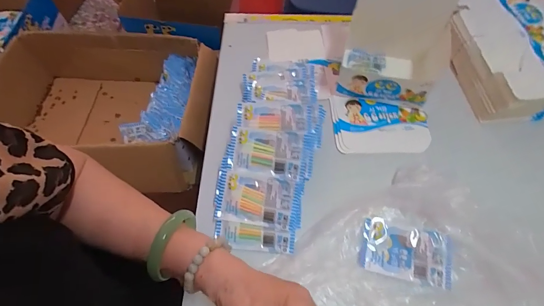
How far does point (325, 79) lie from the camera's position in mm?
530

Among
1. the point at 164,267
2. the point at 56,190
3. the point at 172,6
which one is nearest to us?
the point at 56,190

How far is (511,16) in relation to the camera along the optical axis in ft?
1.68

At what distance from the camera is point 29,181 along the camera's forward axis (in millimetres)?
241

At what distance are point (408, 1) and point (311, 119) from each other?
256mm

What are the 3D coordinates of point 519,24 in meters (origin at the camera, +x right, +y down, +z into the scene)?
(0.407, -0.211, 0.502)

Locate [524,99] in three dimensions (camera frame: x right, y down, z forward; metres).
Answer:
(0.362, -0.077, 0.436)

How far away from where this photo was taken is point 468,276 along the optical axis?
0.36 m

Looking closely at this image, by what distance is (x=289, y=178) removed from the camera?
40.2 cm

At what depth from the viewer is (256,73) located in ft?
1.65

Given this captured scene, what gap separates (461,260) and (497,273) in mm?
37

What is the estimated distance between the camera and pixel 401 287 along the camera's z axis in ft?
1.20

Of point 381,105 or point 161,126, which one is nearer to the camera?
point 381,105

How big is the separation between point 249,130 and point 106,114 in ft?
1.80

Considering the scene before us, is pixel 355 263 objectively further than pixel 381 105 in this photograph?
No

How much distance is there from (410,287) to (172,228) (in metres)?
0.28

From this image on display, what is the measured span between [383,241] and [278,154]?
0.578 ft

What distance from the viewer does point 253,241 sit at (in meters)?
0.39

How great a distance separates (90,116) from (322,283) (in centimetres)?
73.2

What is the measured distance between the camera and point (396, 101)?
0.48 m

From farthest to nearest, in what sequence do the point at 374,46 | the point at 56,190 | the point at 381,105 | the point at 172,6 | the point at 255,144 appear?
the point at 172,6, the point at 374,46, the point at 381,105, the point at 255,144, the point at 56,190

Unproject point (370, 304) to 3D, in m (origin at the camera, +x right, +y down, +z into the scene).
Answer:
(0.115, 0.179, 0.358)
